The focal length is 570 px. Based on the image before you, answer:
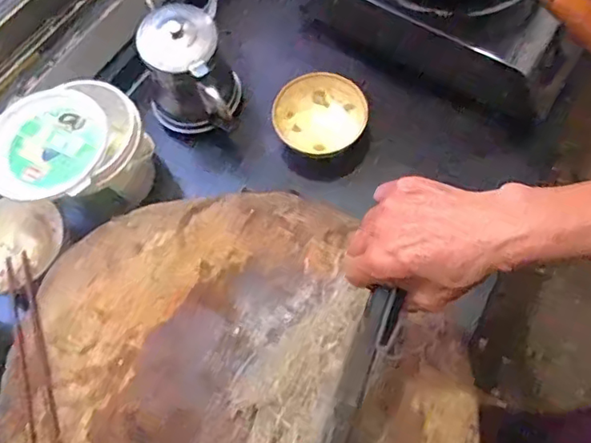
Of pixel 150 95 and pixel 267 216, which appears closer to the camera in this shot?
pixel 267 216

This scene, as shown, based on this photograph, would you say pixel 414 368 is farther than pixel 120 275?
No

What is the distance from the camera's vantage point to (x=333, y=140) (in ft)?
2.33

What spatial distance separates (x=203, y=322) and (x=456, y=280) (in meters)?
0.27

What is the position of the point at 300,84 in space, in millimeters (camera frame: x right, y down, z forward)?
(7, -176, 706)

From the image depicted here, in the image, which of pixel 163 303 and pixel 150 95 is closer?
pixel 163 303

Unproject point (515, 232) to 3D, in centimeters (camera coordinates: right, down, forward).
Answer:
(14.8, 0.5, 38.6)

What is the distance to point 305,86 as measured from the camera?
0.71 m

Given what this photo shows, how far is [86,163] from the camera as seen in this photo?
590 mm

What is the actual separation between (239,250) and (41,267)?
211 millimetres

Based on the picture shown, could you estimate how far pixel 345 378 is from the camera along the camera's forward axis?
54.0cm

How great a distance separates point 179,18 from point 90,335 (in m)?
0.34

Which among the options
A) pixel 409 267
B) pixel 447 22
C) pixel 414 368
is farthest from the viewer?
pixel 447 22

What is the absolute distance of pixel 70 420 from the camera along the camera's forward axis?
1.831 feet

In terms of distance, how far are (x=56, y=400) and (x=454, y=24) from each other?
0.58 meters

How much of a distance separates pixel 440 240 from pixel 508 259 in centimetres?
4.6

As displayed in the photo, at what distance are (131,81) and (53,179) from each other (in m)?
0.17

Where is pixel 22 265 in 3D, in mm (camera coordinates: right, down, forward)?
(-276, 39, 613)

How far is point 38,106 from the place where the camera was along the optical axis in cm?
61.2

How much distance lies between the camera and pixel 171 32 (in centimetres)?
61.5

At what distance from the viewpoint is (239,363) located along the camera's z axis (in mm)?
559

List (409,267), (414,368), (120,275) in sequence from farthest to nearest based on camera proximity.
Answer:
(120,275) → (414,368) → (409,267)

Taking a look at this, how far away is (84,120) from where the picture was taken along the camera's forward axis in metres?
0.61
